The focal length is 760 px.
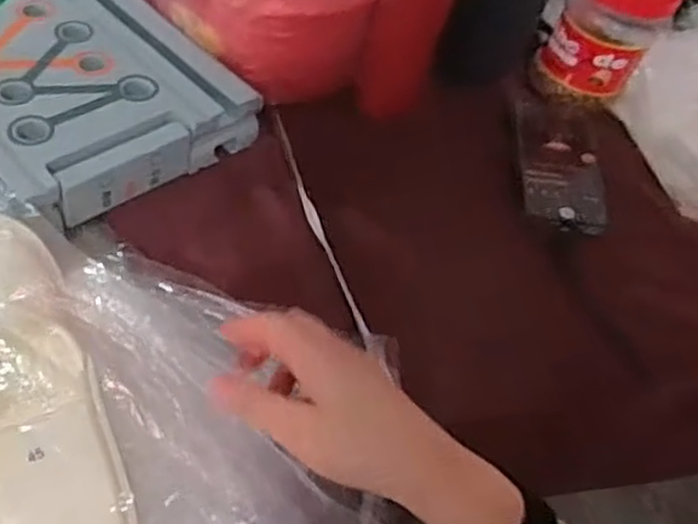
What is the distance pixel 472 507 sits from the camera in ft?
1.306

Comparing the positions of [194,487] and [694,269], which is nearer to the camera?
[194,487]

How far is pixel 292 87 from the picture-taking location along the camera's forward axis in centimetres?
81.7

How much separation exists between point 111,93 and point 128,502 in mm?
379

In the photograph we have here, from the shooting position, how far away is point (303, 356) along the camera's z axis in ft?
1.426

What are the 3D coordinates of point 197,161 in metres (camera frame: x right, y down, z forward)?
(-0.147, -0.096, 0.707)

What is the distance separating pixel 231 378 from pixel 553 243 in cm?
40.9

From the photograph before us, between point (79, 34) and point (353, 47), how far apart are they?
277mm

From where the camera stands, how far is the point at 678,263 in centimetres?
74.9

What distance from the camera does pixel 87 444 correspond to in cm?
46.8

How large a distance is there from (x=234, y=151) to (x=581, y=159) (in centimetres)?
33.9

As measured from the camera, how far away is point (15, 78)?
659 mm

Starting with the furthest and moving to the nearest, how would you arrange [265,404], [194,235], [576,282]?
[576,282]
[194,235]
[265,404]

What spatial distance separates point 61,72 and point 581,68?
1.751ft

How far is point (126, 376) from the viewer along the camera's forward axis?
498 mm

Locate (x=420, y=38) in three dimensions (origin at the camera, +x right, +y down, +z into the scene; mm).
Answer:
(63, -219, 763)

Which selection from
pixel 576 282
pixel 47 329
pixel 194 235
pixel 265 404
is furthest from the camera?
pixel 576 282

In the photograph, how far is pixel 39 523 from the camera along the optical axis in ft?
1.459

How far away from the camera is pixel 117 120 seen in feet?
2.140

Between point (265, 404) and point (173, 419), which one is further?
point (173, 419)

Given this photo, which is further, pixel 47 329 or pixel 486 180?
pixel 486 180

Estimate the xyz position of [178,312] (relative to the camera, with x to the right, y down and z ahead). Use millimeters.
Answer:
(-133, 39, 568)
